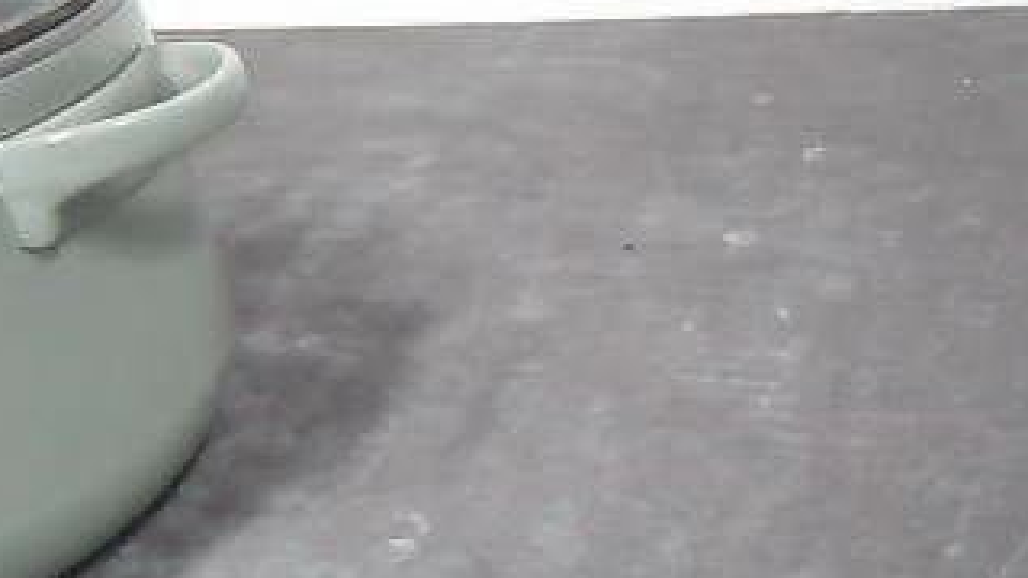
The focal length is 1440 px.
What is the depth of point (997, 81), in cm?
62.8
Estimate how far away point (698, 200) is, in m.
0.554
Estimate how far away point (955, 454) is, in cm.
38.9
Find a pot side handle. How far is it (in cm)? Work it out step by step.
Pixel: (123, 146)
Edges: (7, 206), (236, 58)
Size in pixels = √((236 − 7)² + (206 − 58)²) = 273 px
True size ≈ 6.4 cm
Distance from the camera = focal length × true size / size in pixels = 1440 × 6.4 / 273 = 33.8 cm
